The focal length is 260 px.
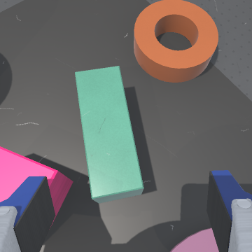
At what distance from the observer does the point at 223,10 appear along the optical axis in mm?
216

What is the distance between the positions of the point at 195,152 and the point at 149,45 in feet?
0.264

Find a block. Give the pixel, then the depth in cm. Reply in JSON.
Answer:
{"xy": [108, 135], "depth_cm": 14.1}

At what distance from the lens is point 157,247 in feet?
0.500

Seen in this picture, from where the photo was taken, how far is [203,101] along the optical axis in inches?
7.28

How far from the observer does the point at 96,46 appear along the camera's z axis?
0.664ft

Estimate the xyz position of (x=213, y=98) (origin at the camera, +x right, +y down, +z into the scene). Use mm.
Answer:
(64, -20, 186)

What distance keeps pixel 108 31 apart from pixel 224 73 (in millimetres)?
97

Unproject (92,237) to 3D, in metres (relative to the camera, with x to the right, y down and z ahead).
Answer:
(-0.019, 0.066, 0.155)

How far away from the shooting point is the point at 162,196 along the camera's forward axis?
0.163 metres

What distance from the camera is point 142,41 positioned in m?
0.181

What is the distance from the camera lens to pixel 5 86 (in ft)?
0.627

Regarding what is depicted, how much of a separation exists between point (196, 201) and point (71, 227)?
79 mm

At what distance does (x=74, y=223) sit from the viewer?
0.519 feet

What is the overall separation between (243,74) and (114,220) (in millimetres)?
142
